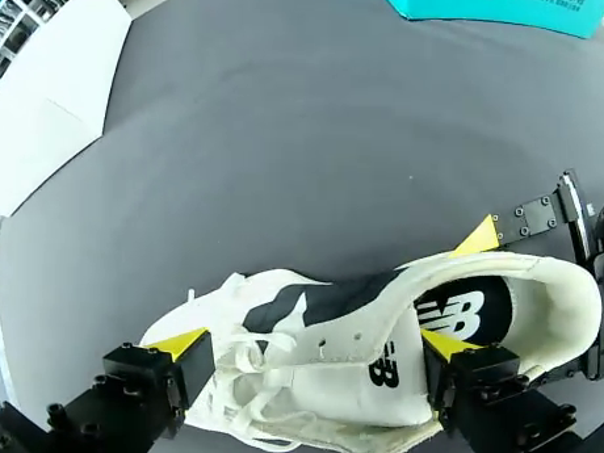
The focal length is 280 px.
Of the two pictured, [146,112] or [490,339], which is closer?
[490,339]

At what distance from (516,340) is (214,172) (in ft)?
0.858

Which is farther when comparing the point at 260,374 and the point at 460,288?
the point at 460,288

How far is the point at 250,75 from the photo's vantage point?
0.822ft

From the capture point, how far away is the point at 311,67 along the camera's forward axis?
0.239 meters

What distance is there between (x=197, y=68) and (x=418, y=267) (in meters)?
0.308

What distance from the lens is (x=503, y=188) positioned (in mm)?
184

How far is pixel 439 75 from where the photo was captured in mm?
214

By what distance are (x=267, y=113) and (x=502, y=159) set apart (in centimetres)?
21.4

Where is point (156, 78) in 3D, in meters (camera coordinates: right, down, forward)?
(-0.187, -0.189, 0.283)

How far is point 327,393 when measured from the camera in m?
0.095

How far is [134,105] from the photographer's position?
11.04 inches

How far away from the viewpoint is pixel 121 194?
0.253 m

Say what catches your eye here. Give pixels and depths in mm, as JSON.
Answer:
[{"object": "shoe", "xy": [355, 353], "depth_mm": 89}]

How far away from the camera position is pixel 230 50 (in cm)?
26.6

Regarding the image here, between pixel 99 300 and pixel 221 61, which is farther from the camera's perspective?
pixel 221 61

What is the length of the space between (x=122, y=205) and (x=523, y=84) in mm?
448

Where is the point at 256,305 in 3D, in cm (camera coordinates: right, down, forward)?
(-2.6, 4.5, 15.4)
